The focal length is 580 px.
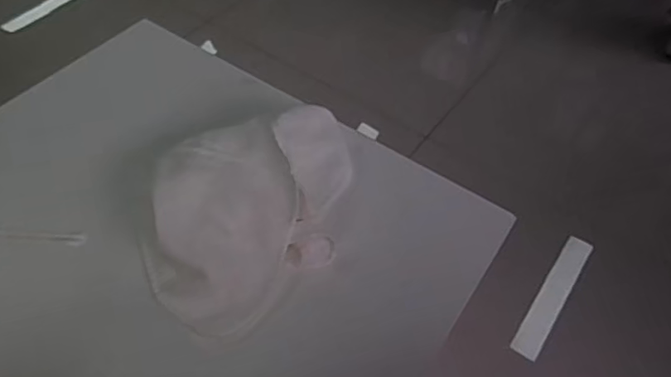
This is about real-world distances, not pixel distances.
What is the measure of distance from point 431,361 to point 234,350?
0.432 ft

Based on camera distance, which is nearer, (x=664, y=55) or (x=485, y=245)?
(x=485, y=245)

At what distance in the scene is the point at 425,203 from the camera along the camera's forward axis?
18.48 inches

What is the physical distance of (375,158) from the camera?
47.9 centimetres

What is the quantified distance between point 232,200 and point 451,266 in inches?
7.15

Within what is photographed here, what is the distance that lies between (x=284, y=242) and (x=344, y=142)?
107 millimetres

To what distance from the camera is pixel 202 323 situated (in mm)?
367

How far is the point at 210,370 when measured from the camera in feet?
1.143

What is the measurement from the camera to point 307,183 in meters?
0.426

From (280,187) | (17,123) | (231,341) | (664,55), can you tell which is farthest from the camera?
(664,55)

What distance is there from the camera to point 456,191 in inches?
18.12

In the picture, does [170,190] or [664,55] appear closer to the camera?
[170,190]

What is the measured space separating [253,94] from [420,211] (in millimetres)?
180

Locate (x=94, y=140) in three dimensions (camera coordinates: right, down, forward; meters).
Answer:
(-0.200, -0.040, 0.476)

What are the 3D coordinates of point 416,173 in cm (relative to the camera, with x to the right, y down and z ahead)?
(6.7, -1.2, 47.4)

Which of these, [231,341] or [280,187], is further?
[280,187]

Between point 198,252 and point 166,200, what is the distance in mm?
40

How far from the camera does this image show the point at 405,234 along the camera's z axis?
0.470 meters

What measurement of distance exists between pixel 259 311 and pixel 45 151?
23.0 centimetres

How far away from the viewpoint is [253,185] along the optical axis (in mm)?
404

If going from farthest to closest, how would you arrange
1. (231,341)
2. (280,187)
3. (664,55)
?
(664,55), (280,187), (231,341)

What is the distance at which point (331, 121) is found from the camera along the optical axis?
45.0 cm

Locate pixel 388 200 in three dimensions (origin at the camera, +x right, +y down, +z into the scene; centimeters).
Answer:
(4.4, 1.0, 47.4)
